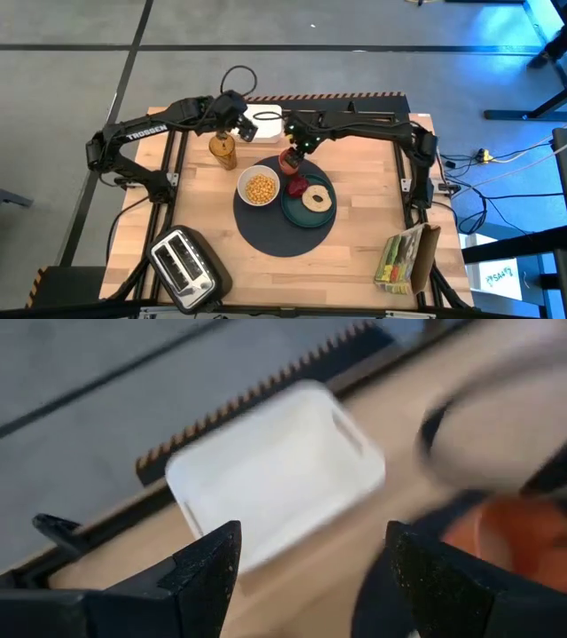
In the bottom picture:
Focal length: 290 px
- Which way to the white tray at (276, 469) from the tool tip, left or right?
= left
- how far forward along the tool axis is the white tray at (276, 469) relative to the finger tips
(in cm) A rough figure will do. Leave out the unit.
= 26
